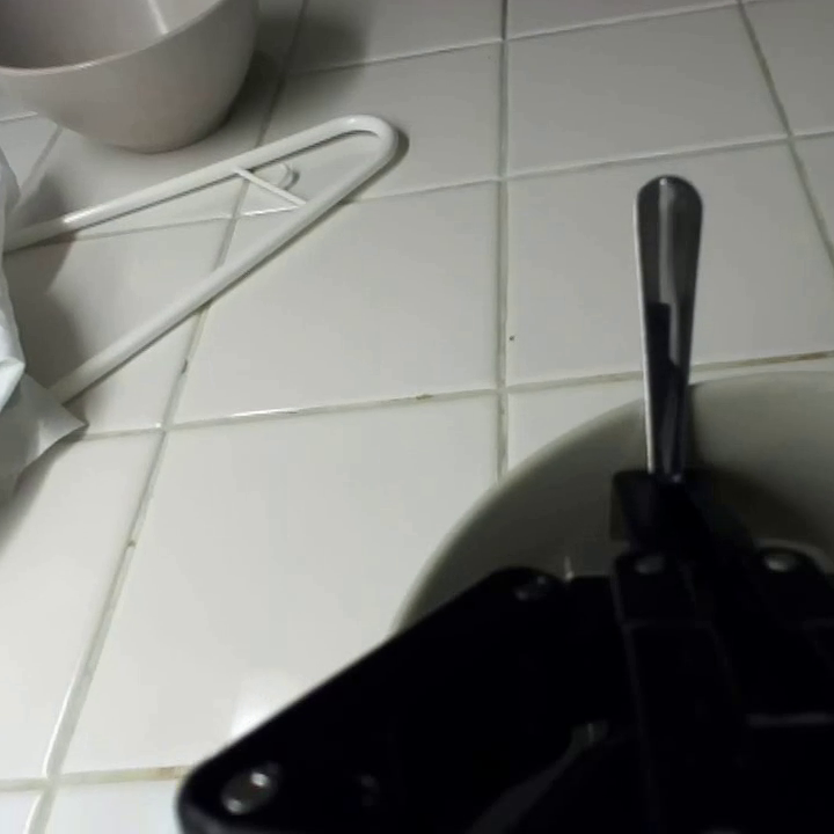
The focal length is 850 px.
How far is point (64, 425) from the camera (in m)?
0.280
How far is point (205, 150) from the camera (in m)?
0.385
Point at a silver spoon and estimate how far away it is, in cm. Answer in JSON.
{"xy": [672, 210], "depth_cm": 16.4}
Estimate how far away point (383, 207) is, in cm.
33.9
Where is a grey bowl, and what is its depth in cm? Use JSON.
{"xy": [125, 67], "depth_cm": 32.8}
